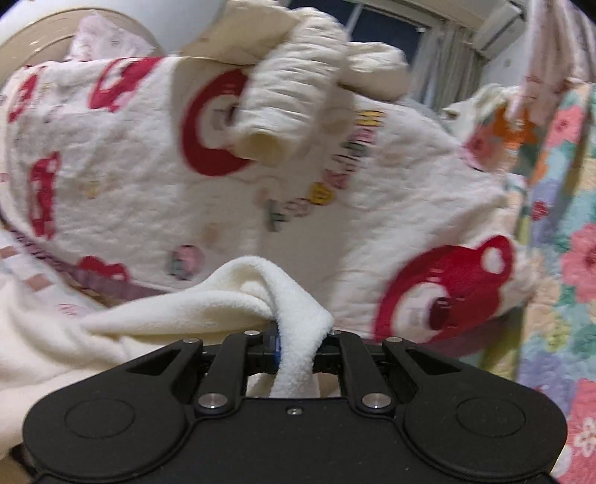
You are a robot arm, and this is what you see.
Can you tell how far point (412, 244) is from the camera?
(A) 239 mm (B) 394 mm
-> B
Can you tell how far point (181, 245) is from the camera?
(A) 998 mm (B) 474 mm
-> B
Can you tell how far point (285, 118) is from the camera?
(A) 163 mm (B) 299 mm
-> B
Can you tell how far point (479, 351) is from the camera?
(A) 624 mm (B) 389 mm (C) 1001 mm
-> B
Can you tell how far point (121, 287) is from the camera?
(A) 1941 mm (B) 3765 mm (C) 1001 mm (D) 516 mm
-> D
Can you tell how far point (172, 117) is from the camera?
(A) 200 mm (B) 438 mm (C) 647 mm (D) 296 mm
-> B
